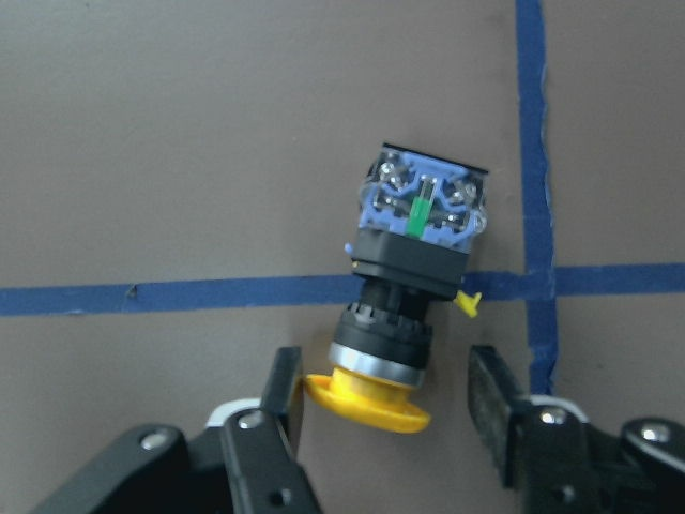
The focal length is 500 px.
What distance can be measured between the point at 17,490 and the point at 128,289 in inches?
3.10

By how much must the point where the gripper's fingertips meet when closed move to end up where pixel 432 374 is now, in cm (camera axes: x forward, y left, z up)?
(0.7, -1.6, -0.1)

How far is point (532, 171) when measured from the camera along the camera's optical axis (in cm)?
16.9

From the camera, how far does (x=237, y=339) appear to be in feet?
0.557

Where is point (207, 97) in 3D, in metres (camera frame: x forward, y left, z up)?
(0.175, 0.050, 0.055)

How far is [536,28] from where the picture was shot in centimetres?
17.1

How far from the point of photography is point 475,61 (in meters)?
0.172

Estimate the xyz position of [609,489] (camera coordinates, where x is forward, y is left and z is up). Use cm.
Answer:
(7.8, -4.0, -3.7)

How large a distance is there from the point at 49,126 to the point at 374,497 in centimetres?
17.0

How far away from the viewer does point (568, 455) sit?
9.3cm

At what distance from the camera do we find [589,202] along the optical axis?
0.167 m

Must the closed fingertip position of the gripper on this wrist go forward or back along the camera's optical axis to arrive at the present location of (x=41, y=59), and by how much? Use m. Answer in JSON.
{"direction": "forward", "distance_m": 0.019}

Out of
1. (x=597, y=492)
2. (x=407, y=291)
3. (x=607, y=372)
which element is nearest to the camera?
(x=597, y=492)

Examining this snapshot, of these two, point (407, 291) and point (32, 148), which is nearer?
point (407, 291)

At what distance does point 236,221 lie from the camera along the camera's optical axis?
0.172 m

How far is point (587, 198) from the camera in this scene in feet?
0.549

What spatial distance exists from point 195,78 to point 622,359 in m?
0.173

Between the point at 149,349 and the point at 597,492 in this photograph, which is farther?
the point at 149,349

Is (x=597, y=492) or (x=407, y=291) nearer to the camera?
(x=597, y=492)

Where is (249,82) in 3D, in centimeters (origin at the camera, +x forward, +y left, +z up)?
(17.5, 3.5, 6.0)

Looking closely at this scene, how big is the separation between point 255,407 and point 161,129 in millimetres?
107

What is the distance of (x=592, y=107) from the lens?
0.554ft

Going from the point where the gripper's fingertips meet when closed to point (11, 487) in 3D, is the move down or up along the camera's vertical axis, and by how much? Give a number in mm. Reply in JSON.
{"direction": "down", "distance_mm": 41}

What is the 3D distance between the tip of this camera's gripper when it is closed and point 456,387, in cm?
2.5

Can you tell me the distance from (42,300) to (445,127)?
15.2 centimetres

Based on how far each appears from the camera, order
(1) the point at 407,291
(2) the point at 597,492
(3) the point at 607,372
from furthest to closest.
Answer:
(3) the point at 607,372 → (1) the point at 407,291 → (2) the point at 597,492

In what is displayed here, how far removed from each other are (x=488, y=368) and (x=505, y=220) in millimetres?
53
